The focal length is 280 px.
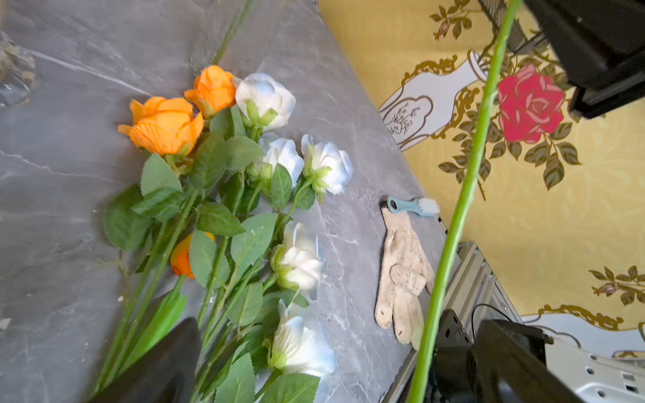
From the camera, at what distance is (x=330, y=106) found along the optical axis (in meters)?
0.518

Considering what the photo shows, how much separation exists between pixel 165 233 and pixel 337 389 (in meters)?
0.242

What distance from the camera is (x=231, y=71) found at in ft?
1.162

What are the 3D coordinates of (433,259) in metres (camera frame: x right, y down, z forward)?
(0.210, 0.099, 0.528)

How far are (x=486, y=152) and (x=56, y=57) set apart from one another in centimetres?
67.4

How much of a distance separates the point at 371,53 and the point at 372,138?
23.5 cm

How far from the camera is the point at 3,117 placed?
24.3cm

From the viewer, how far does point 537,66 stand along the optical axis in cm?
46.5

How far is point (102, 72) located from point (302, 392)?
1.183 feet

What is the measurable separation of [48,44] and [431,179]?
2.178ft

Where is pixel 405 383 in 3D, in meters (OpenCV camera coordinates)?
(0.110, 0.222, 0.385)

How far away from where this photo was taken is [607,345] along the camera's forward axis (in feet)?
1.777

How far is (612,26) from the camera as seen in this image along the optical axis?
0.394ft

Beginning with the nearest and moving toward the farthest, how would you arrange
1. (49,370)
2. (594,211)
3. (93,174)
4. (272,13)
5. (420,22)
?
(49,370), (93,174), (272,13), (594,211), (420,22)

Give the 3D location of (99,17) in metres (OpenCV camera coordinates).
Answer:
(-0.260, -0.203, 0.320)

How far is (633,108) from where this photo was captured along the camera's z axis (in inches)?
16.06

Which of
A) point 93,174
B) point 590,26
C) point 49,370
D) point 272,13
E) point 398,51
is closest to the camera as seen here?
point 590,26

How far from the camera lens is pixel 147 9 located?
360 mm

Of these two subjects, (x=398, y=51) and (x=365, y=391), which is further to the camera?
(x=398, y=51)

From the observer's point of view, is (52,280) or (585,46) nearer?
(585,46)

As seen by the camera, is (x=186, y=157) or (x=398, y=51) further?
(x=398, y=51)

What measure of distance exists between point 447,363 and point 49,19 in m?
0.605

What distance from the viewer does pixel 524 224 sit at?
22.14 inches
